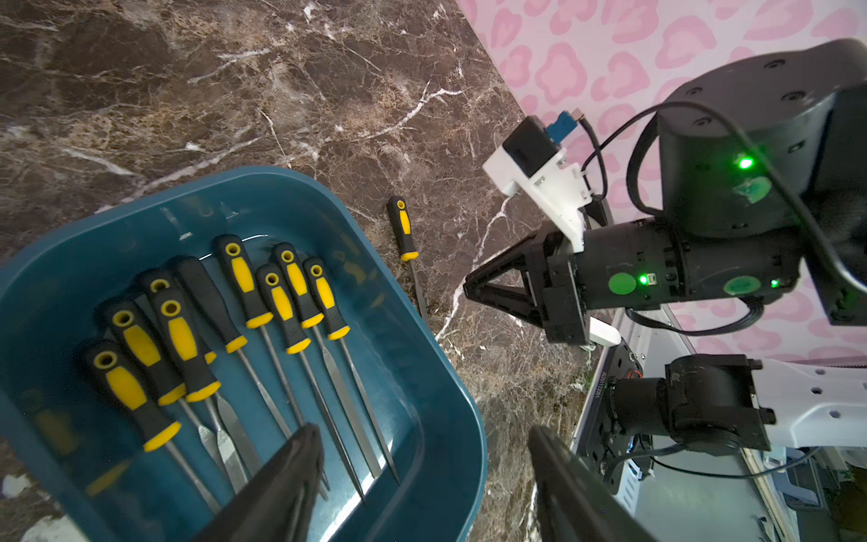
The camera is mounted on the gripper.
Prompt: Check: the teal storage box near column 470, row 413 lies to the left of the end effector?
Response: nope

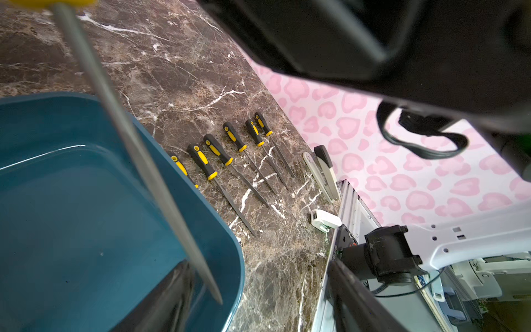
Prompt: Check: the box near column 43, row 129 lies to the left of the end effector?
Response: yep

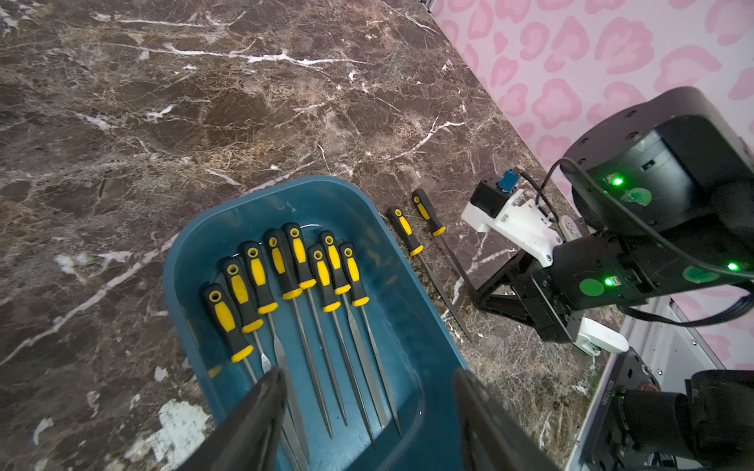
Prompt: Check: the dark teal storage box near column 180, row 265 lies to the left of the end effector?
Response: yep

